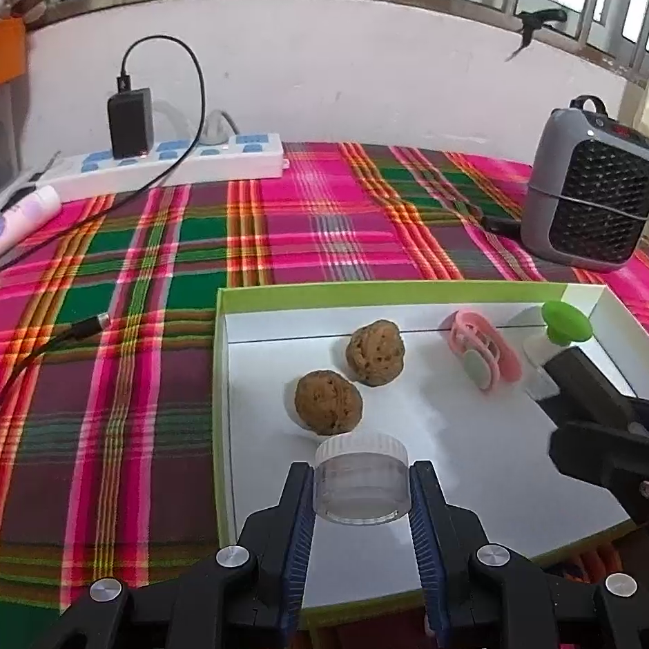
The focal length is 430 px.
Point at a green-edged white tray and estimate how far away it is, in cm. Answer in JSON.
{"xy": [250, 295], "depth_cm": 19.4}
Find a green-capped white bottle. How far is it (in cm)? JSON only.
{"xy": [557, 328], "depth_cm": 21.0}
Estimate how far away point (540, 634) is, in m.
0.055
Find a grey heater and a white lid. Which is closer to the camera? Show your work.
Grey heater: pixel (592, 193), depth ≈ 26.8 cm
White lid: pixel (362, 446), depth ≈ 11.1 cm
Compare the depths: 11.1 < 26.8
Answer: white lid
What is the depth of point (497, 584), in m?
0.069
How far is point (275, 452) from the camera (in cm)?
17.2
